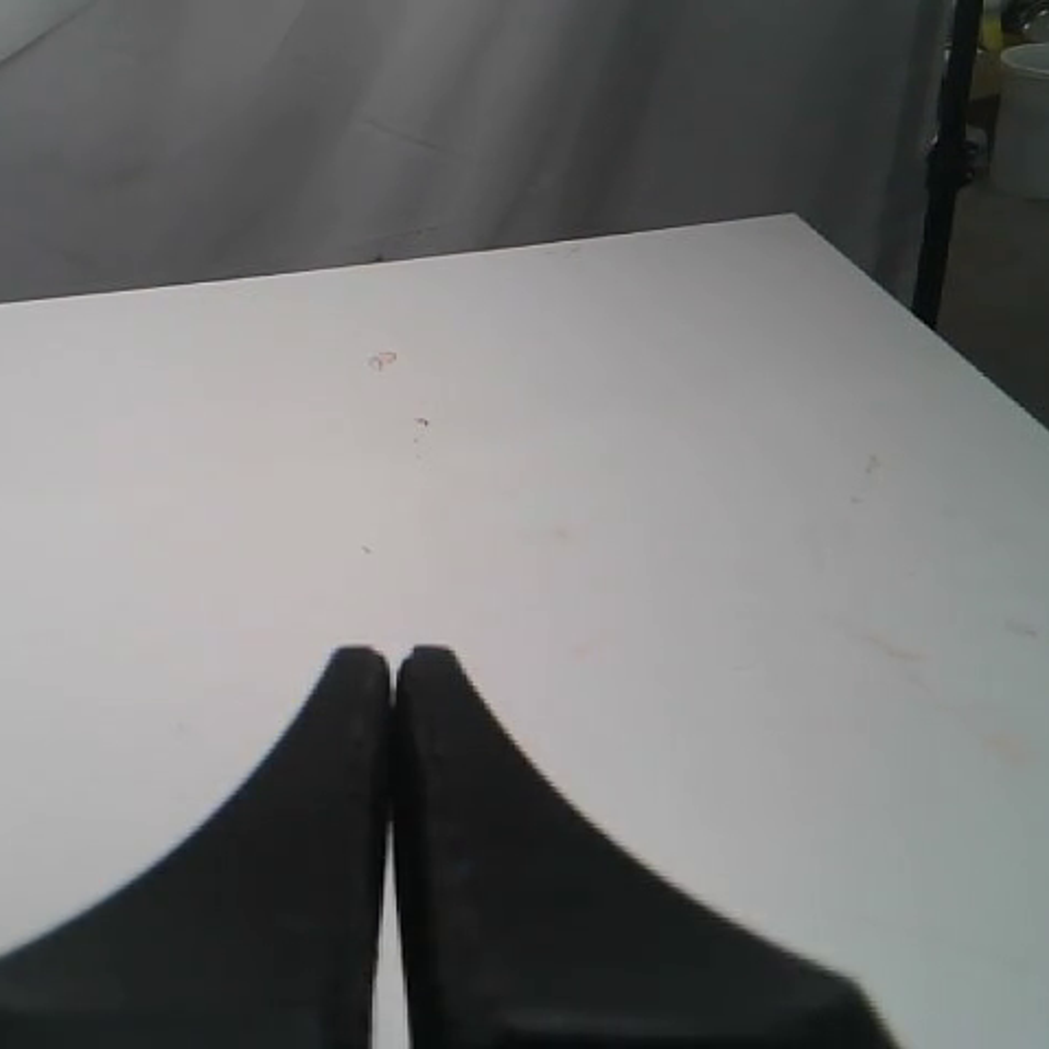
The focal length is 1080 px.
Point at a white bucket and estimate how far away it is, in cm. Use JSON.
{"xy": [1036, 88], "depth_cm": 231.7}
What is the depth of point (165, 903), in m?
0.07
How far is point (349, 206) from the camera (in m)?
0.95
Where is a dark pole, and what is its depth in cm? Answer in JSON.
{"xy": [947, 152], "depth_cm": 91.0}
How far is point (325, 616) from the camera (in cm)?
40.7
